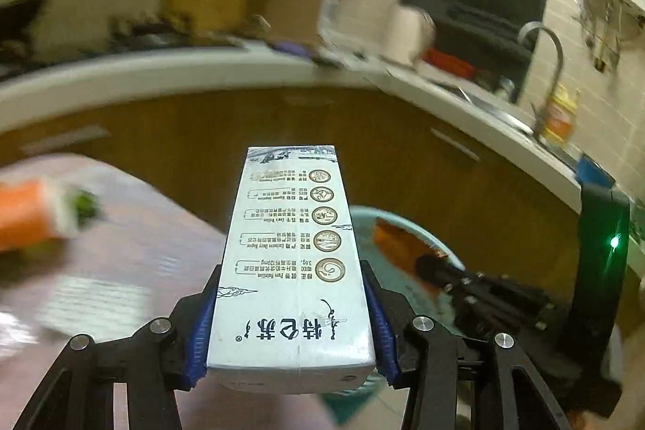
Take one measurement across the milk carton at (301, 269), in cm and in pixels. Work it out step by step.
True span ≈ 5.3 cm
Edges: (221, 271), (360, 268)
Span in the image = √((360 − 221)² + (271 − 268)²) = 139 px
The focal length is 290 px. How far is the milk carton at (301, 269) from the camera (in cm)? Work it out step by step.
Distance from the camera = focal length × true span ÷ span in the image = 290 × 5.3 ÷ 139 = 11.1 cm
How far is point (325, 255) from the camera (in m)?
0.110
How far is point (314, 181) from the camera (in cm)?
14.6
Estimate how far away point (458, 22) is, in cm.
94.2
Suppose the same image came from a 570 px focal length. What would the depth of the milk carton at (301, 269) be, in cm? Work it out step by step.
Distance from the camera = focal length × true span ÷ span in the image = 570 × 5.3 ÷ 139 = 21.7 cm
